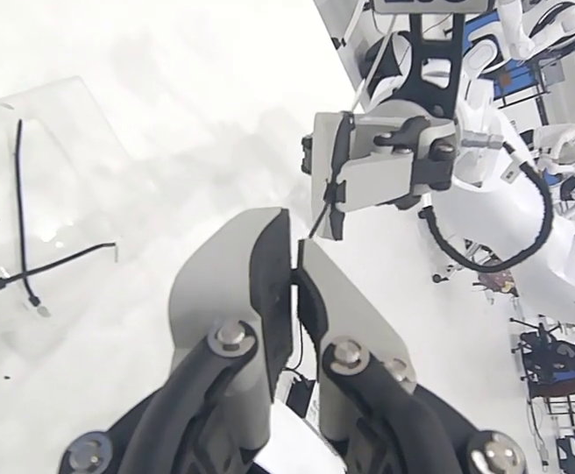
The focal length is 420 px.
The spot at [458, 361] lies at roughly 315 centimetres from the camera.
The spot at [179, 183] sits 32 centimetres from the camera.
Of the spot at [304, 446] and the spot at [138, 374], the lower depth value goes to the spot at [138, 374].
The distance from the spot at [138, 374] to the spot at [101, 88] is 19 centimetres.
